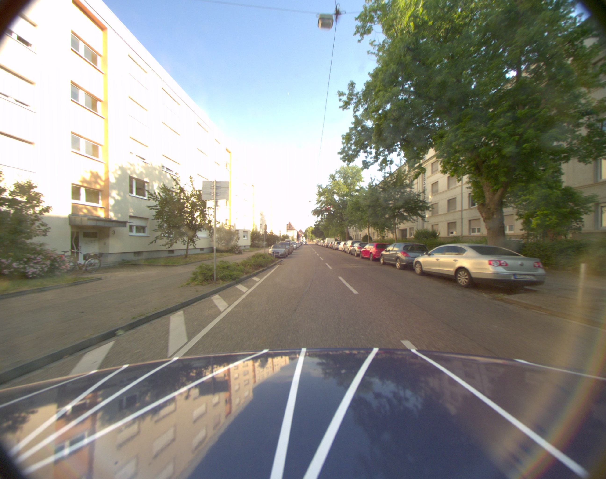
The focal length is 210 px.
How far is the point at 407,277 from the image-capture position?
9852mm

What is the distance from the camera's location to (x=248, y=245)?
39.0 m

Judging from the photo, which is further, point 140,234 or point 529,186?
point 140,234

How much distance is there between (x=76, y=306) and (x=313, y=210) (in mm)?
49180

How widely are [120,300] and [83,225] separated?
328 inches

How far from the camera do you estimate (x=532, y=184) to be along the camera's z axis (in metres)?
10.1

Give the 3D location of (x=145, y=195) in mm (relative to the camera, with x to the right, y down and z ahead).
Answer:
(-12041, -3545, 16177)

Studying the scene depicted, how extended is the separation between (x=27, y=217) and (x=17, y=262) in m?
2.21

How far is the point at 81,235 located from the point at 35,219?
484 centimetres

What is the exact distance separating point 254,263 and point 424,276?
894cm

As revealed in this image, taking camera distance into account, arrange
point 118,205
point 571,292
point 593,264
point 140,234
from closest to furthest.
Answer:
point 571,292, point 593,264, point 118,205, point 140,234

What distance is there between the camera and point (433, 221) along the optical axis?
3087 cm

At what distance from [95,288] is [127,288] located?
3.69 ft

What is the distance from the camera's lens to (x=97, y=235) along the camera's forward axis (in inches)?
519

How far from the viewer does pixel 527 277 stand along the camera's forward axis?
231 inches

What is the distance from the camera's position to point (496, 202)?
10.9m

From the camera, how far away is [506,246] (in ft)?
37.0

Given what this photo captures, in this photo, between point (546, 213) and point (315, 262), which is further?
point (315, 262)

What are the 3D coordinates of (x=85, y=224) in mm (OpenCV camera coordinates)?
(-11195, -891, 10914)

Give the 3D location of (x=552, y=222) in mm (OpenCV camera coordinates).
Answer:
(11346, -874, 9716)

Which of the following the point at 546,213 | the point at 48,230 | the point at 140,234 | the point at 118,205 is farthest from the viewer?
the point at 140,234

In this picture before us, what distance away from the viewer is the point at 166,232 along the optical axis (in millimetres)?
14353

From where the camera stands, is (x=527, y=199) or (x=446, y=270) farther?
(x=527, y=199)
